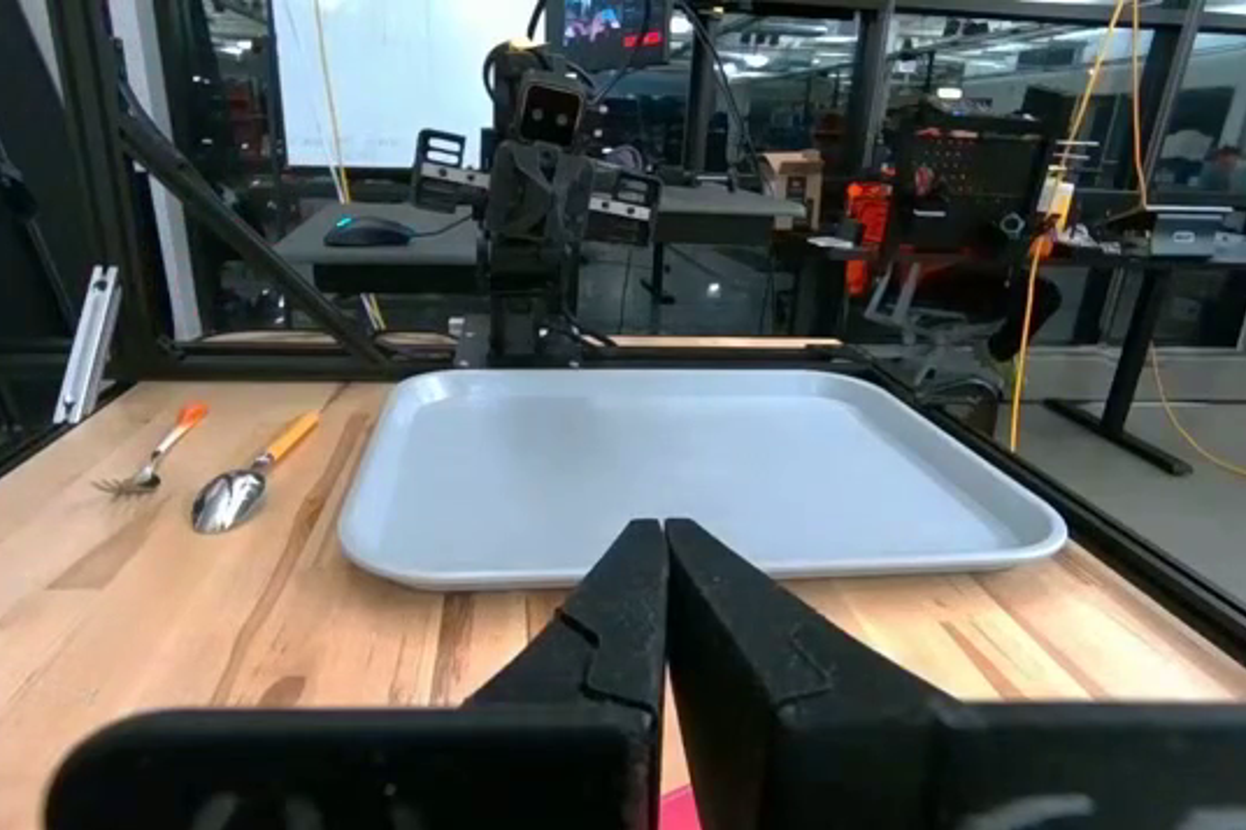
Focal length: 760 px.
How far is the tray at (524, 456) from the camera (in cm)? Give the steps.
Real size ≈ 45.1 cm
Edge pixels: (355, 483), (989, 465)
Size in the image = √((989 − 355)² + (483 − 465)²) = 634 px
Depth = focal length × real size / size in the image = 760 × 45.1 / 634 = 54.1 cm
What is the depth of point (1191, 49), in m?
3.35
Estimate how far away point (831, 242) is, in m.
2.35
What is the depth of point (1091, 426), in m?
3.07
